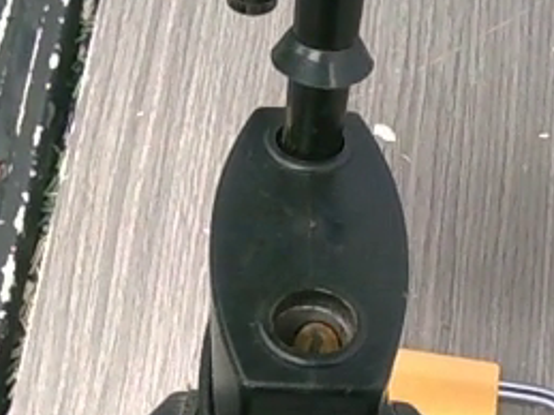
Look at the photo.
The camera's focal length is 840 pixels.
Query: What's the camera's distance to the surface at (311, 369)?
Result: 0.097 metres from the camera.
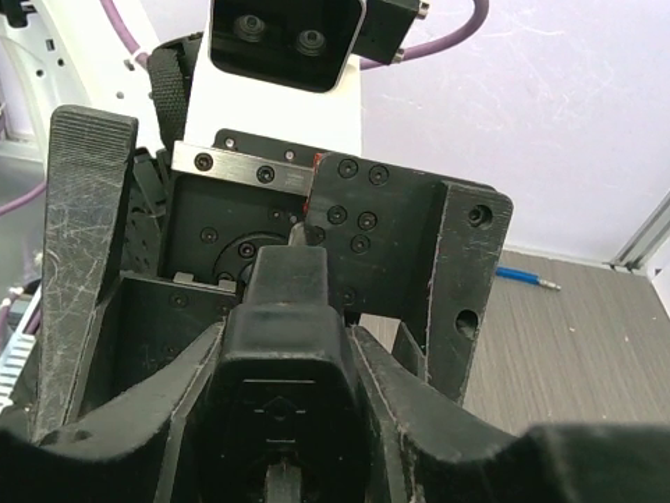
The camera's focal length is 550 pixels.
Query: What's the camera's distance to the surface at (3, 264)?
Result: 0.619 metres from the camera.
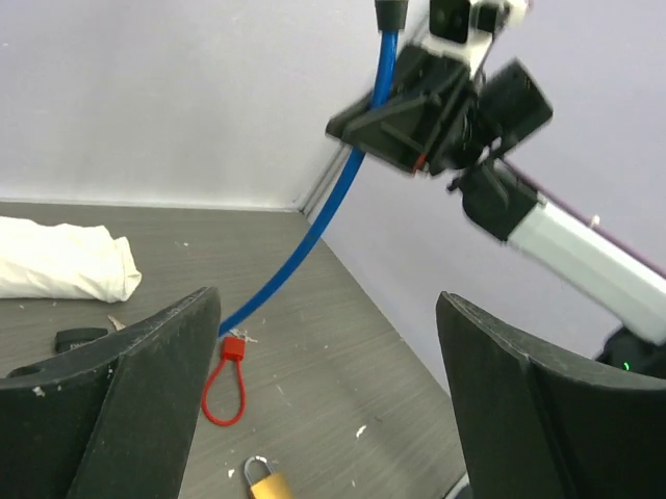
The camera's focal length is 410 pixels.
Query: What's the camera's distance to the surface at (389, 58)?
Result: 0.298 metres from the camera.
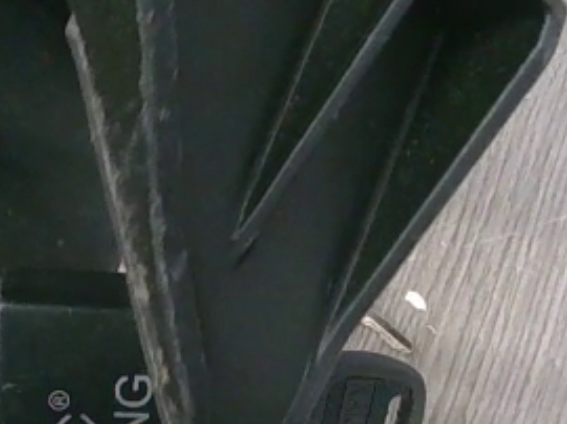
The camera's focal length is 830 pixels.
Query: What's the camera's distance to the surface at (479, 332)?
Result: 0.300 metres from the camera.
